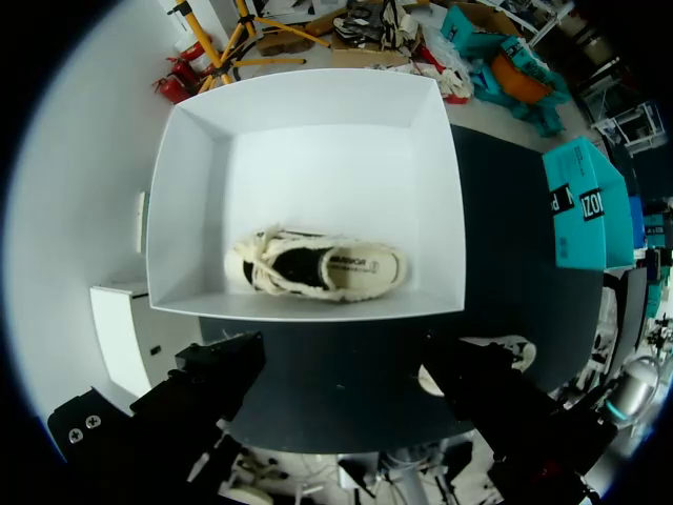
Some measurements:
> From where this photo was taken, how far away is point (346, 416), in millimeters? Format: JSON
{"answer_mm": 347}
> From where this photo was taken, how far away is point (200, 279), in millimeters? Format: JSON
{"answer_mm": 331}
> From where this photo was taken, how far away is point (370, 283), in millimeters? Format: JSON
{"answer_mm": 315}
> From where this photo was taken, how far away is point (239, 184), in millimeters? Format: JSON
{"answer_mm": 341}
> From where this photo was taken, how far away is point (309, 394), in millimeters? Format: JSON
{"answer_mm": 346}
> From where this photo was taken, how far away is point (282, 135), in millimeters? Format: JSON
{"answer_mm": 340}
